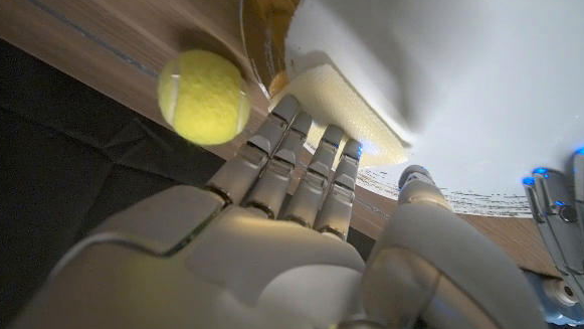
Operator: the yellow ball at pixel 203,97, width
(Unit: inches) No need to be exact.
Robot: Roughly 2 inches
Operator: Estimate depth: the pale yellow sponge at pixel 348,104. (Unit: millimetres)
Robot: Roughly 129 millimetres
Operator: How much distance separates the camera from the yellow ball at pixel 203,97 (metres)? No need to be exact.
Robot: Roughly 0.14 metres
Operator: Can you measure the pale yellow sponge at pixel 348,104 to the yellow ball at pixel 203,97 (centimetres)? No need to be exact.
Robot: Roughly 9 centimetres
